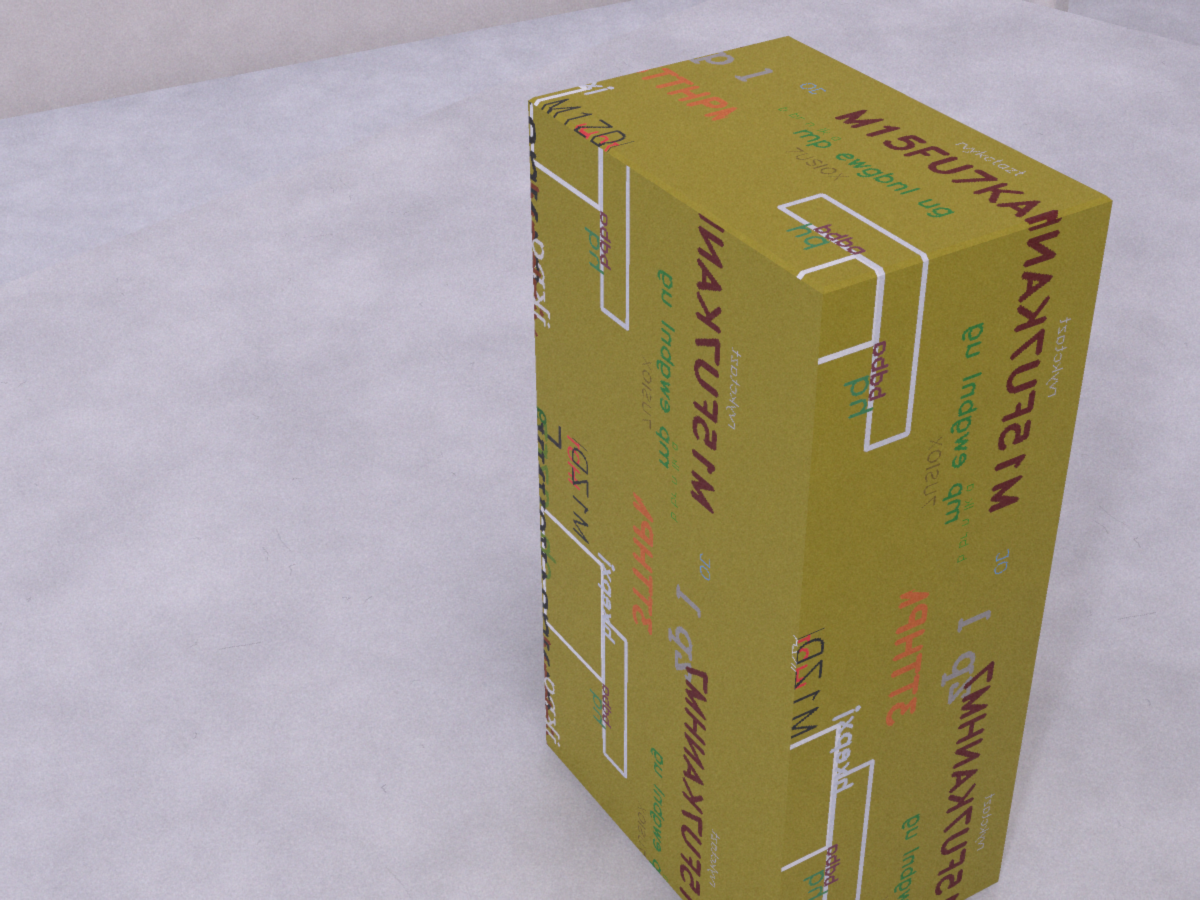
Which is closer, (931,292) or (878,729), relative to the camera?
(931,292)

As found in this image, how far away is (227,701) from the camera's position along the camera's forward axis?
44.6cm

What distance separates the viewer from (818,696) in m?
0.33

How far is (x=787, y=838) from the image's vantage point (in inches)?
13.46

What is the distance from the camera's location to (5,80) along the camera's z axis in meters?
2.29

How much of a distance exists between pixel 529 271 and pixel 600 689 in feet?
0.88

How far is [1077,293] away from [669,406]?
0.245 ft

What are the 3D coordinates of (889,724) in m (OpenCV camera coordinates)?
(0.055, 0.052, 0.342)

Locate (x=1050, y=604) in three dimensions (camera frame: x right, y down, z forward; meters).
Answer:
(0.120, 0.041, 0.477)

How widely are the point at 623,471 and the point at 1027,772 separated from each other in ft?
0.46

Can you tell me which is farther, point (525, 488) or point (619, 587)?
point (525, 488)

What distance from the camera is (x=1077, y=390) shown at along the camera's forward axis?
0.32 m

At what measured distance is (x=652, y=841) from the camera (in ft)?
1.29

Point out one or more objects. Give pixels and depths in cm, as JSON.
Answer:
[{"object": "box", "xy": [799, 466], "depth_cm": 29.7}]

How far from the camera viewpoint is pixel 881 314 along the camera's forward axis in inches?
11.25

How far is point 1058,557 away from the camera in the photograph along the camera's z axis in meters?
0.49

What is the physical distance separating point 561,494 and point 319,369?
21.8 centimetres
